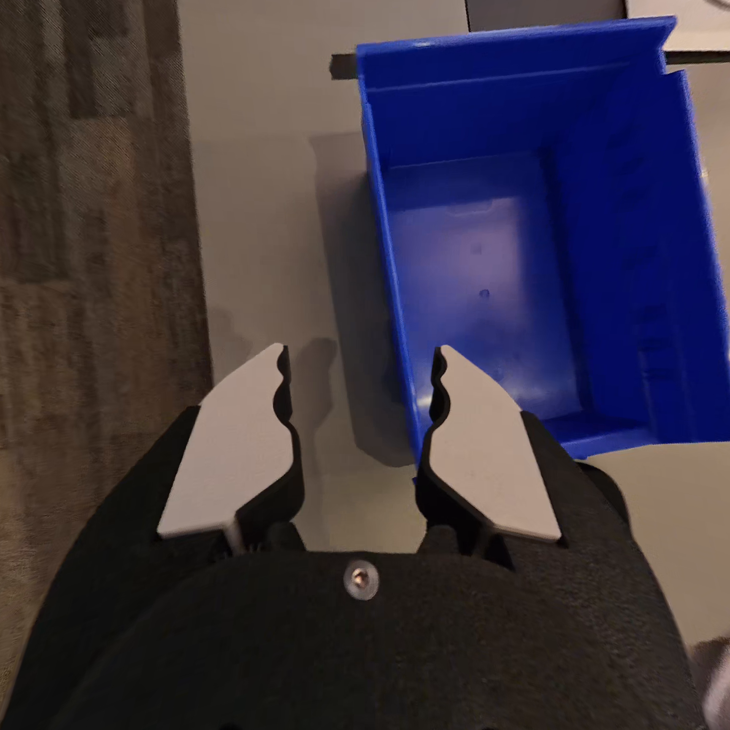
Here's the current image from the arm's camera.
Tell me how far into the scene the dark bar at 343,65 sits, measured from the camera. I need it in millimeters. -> 288 millimeters.
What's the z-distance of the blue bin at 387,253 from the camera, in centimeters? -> 18.7 centimeters.
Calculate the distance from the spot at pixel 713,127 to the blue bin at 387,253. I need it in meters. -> 0.404 meters.
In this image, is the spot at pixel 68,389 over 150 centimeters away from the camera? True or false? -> False.
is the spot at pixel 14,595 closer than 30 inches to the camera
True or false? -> False.
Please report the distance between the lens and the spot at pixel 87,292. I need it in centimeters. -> 96.3 centimeters.
